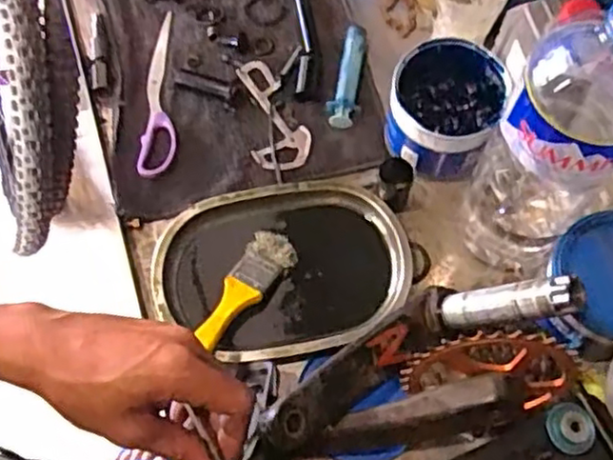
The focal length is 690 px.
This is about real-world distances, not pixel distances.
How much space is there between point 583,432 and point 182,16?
1.812 ft

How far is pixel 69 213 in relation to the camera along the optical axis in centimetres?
155.6

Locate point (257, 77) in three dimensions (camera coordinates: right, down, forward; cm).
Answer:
(-5.0, -15.5, 70.1)

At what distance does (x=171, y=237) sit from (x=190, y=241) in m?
0.019

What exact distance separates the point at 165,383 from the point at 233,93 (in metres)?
0.362

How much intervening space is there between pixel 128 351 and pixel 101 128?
34.8cm

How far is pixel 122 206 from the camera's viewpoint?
63.4 centimetres

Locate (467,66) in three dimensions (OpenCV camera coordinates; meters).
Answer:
(0.147, -0.150, 0.629)

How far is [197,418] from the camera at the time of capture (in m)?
0.450

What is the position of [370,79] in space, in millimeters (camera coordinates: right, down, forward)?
(67, -157, 717)

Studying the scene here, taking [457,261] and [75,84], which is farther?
[75,84]

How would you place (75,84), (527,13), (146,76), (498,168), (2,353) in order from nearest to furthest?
1. (2,353)
2. (527,13)
3. (498,168)
4. (146,76)
5. (75,84)

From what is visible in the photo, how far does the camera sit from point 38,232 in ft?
3.938

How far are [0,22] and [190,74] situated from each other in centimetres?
52.5

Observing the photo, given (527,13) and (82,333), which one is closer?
(82,333)

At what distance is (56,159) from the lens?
1.113 metres

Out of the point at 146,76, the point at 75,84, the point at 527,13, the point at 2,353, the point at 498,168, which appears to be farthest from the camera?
the point at 75,84

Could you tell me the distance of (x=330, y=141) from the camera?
66.8cm

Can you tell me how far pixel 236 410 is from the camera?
0.406m

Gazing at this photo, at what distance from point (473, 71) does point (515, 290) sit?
21.8 cm

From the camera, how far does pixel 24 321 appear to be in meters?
0.404

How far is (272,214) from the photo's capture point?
2.122 feet
